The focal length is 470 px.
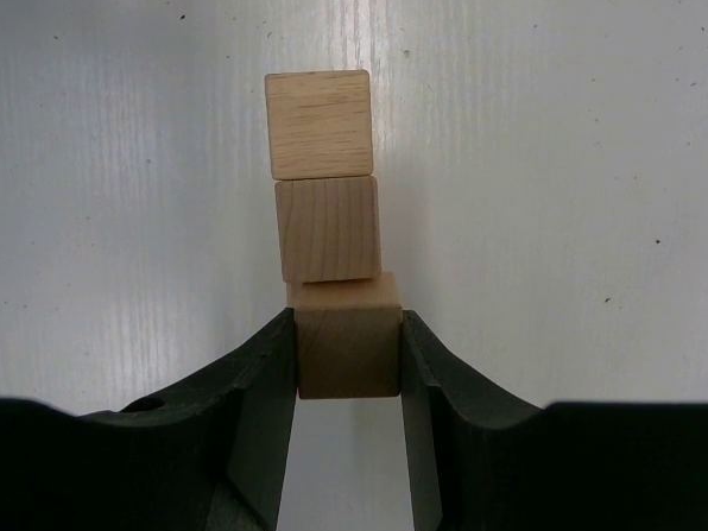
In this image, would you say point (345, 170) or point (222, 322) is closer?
point (345, 170)

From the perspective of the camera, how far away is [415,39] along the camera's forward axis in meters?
0.168

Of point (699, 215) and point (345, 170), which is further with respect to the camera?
point (699, 215)

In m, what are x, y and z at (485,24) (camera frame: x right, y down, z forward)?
(0.048, -0.089, 0.168)

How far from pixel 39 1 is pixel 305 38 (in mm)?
94

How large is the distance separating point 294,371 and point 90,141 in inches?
4.65

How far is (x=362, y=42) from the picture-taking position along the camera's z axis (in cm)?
16.8

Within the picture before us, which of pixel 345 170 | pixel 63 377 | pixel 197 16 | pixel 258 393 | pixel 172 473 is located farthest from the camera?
pixel 63 377

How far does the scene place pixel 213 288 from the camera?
0.184m

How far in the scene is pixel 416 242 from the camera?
0.597 feet

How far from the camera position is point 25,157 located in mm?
174

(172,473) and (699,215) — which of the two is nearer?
(172,473)

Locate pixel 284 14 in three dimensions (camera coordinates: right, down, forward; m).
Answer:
(-0.025, -0.090, 0.166)

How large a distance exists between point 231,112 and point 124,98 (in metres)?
0.039

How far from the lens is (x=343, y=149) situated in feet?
0.437

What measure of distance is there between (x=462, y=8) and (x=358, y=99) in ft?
0.231

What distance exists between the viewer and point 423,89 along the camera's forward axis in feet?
0.563

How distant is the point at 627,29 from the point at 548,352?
0.128 m

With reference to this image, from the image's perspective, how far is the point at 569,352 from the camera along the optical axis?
0.191 m

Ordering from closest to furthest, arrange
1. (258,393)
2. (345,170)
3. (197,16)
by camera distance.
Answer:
(258,393), (345,170), (197,16)

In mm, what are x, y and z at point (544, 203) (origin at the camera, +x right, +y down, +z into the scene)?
(75, -24, 180)

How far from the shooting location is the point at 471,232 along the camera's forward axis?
182 mm

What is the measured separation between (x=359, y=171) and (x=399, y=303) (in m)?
0.040
